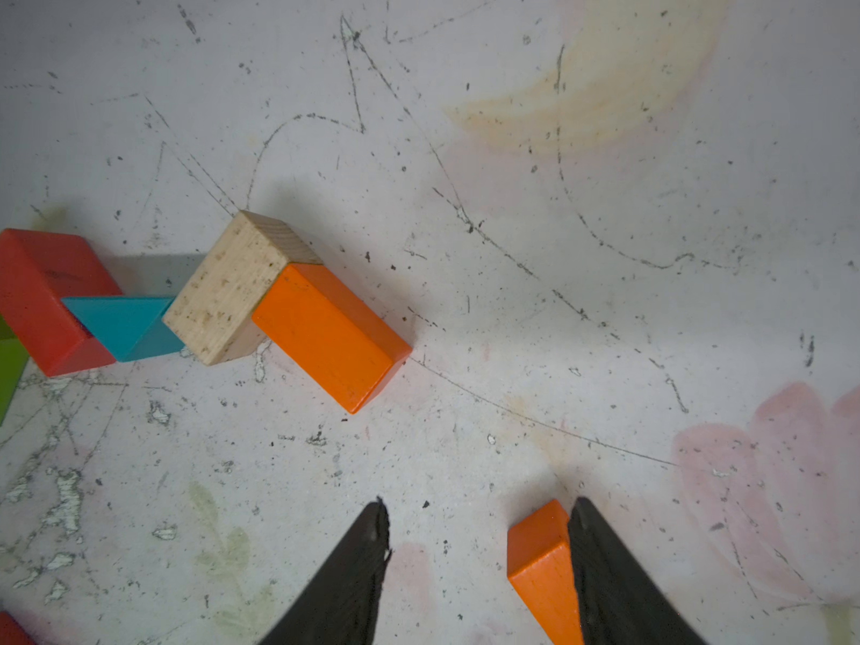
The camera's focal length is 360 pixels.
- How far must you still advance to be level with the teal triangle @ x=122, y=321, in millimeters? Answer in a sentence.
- The approach-axis offset between the TCP and the teal triangle @ x=122, y=321 is 79 mm.
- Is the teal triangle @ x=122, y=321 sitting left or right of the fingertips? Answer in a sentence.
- To reach the teal triangle @ x=122, y=321, the hand has to go left.
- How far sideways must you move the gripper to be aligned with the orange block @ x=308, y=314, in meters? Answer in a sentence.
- The lateral move that lines the hand up with the orange block @ x=308, y=314 is 0.070 m to the left.
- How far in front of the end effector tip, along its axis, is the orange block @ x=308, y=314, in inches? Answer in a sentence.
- In the pointing direction, the distance still to close between the jaws and the orange block @ x=308, y=314 is 2.9 in.
